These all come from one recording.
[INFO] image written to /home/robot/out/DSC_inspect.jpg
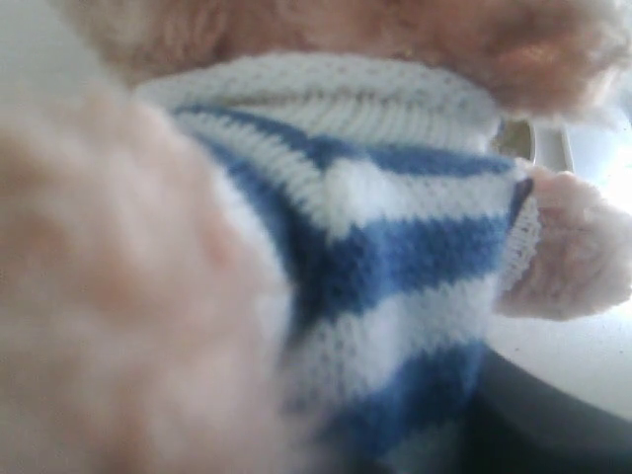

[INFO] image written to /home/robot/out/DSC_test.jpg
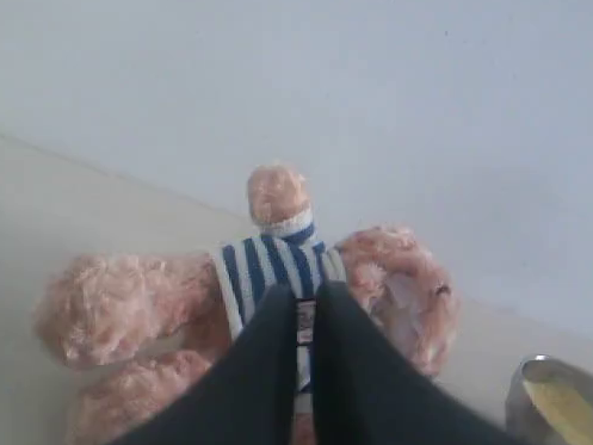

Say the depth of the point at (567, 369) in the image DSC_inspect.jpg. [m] The depth is 0.356 m.
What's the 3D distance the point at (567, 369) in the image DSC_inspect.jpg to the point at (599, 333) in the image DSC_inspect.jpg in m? About 0.058 m apart.
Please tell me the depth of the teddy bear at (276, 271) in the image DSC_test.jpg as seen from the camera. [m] It's about 0.412 m away.
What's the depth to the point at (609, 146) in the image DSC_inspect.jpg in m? About 0.537 m from the camera.
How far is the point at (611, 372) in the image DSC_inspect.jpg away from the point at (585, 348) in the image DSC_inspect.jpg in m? Roughly 0.030 m.
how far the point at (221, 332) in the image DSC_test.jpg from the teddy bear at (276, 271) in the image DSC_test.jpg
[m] Looks like 0.055 m.
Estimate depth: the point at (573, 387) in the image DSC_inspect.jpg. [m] Maybe 0.352 m.
